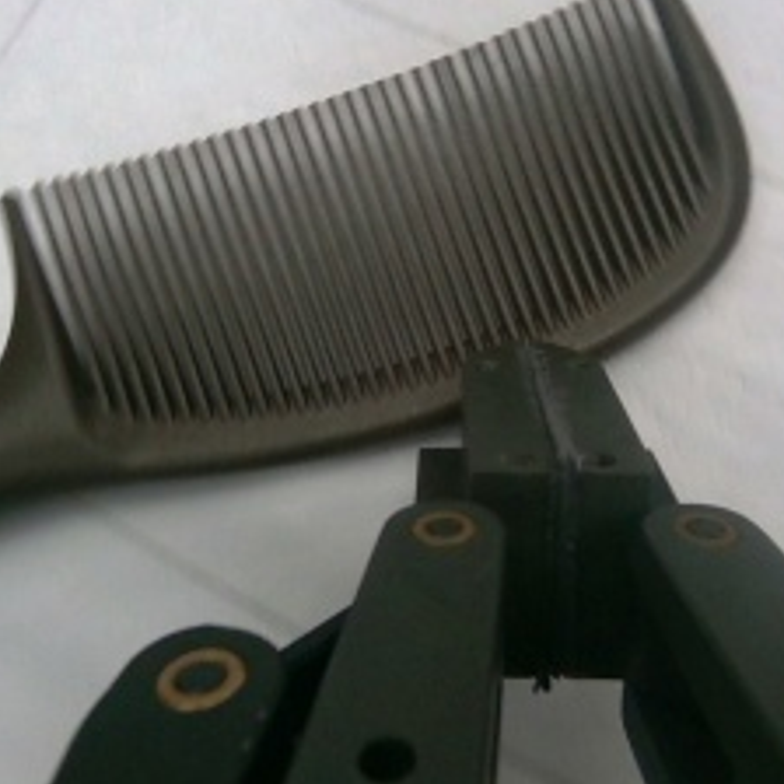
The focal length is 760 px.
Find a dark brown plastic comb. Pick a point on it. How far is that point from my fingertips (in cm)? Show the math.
Where the fingertips would meet: at (517, 414), depth ≈ 11.2 cm
Dark brown plastic comb: at (271, 274), depth ≈ 9.8 cm
Forward = object depth - fingertip depth = 9.8 - 11.2 = -1.4 cm
Right of the fingertips ≈ -3.3 cm
Down from the fingertips ≈ -1.9 cm
Distance = sqrt(forward^2 + right^2 + down^2) = sqrt((-1.4)^2 + (-3.3)^2 + (-1.9)^2) = 4.1 cm
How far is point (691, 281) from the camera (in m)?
0.12
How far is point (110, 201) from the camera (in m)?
0.10
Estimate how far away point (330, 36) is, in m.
0.13
